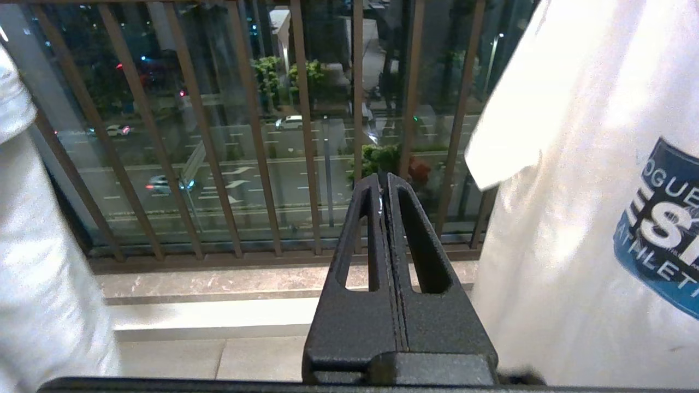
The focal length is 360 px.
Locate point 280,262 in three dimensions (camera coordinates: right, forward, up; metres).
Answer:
(-0.239, 1.235, -0.211)

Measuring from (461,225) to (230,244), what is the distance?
78.6 centimetres

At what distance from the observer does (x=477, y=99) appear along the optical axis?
0.914 meters

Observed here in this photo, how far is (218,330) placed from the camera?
4.332 ft

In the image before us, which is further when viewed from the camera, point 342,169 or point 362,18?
point 342,169

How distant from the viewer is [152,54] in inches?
32.67

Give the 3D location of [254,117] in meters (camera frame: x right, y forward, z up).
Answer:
(-0.247, 0.925, 0.219)

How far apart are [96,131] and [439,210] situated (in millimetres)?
1002

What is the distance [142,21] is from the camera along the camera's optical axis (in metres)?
0.784

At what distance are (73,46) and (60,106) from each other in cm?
18.0

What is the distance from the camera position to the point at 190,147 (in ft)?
3.227

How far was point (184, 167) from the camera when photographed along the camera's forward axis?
102.5cm

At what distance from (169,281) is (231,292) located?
22.9 cm

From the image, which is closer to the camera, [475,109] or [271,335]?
[475,109]

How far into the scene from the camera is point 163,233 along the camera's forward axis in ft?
3.890

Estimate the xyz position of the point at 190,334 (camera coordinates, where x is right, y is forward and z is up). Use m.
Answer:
(-0.595, 1.326, -0.498)

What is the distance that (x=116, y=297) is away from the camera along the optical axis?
46.82 inches

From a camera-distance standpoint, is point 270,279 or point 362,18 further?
point 270,279

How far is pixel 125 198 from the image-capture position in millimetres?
1087

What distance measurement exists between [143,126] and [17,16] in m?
0.319

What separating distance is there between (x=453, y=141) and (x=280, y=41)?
513 millimetres
